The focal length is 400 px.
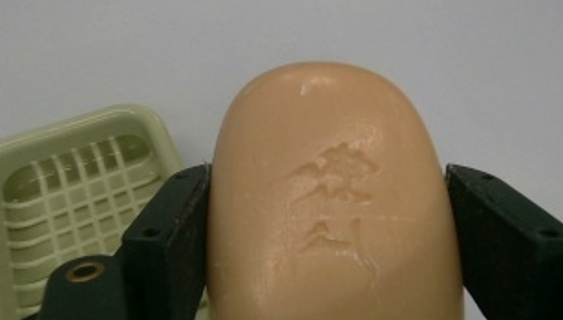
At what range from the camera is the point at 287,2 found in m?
0.29

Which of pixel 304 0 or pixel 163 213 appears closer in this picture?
pixel 163 213

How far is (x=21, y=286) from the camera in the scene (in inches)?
6.10

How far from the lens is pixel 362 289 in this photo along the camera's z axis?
7.1 cm

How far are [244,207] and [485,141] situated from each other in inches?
7.77

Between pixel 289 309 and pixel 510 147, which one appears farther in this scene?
pixel 510 147

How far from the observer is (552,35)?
28.7cm

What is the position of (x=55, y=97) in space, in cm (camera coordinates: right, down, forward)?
(-12.9, -3.5, 22.8)

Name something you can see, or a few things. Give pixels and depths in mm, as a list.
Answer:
- pale green soap dish [55, 198]: 179 mm

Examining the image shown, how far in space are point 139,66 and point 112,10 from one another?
5.9 centimetres

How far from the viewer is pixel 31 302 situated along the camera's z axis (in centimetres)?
15.5

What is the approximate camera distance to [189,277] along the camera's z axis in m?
0.08

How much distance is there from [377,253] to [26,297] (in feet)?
0.48

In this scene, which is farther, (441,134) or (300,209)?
(441,134)

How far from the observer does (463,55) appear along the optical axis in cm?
26.9

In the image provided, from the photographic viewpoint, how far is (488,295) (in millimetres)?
77

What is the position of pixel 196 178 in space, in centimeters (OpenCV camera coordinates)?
(-1.9, 0.4, 9.1)

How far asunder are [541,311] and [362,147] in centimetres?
4.4
